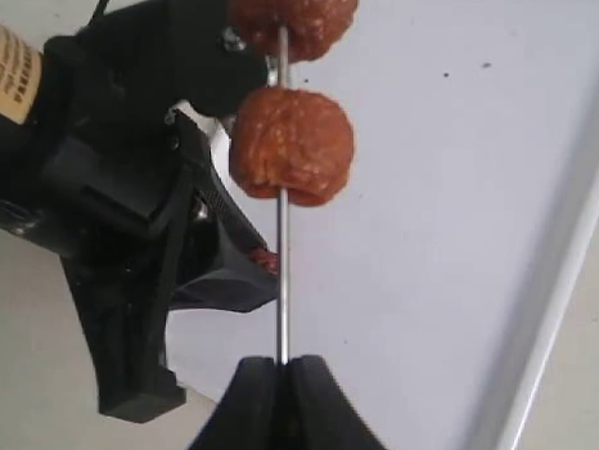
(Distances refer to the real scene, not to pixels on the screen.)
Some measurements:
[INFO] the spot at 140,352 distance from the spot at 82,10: 12.9 in
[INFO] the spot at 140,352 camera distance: 7.7 in
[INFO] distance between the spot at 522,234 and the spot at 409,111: 3.3 in
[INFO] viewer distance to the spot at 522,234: 11.2 in
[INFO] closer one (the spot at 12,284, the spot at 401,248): The spot at 401,248
